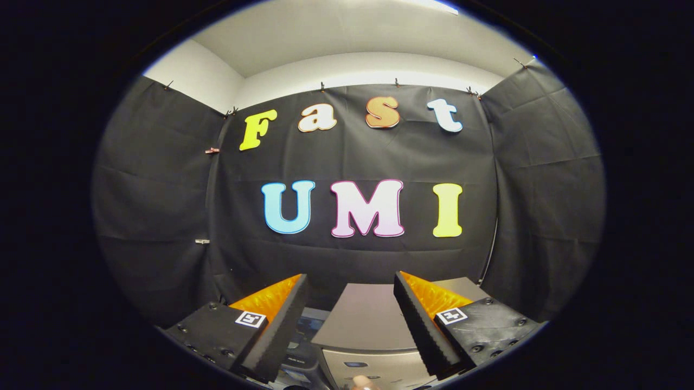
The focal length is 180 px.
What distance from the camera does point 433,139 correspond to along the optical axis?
0.867 metres

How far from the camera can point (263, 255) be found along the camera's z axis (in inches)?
35.62

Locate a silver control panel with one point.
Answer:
[374, 371]

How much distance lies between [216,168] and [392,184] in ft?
4.096

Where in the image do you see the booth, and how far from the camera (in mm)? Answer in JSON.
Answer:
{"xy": [352, 254], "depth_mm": 841}

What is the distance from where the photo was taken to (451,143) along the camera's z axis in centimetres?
85.1

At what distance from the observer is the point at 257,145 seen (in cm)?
101.1

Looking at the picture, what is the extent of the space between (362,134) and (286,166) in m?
0.477

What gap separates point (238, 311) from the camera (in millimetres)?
63

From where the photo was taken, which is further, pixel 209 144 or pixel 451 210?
pixel 209 144

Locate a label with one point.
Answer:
[296, 361]

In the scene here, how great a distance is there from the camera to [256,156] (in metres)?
0.999

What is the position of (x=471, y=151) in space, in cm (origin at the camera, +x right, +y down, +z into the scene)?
(70.3, -34.5, 82.9)

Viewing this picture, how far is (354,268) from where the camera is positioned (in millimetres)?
829

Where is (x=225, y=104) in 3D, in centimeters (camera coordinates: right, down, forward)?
(-149.1, -133.8, 137.0)

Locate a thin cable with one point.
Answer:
(490, 254)

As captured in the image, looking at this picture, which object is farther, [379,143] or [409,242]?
[379,143]

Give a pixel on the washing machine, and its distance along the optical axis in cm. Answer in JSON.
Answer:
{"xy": [366, 319], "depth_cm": 29.2}

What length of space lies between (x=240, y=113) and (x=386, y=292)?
1701mm

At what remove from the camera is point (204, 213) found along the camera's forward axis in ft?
3.066

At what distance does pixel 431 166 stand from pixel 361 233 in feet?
1.767

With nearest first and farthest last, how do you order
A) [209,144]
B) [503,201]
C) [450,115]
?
[503,201]
[450,115]
[209,144]
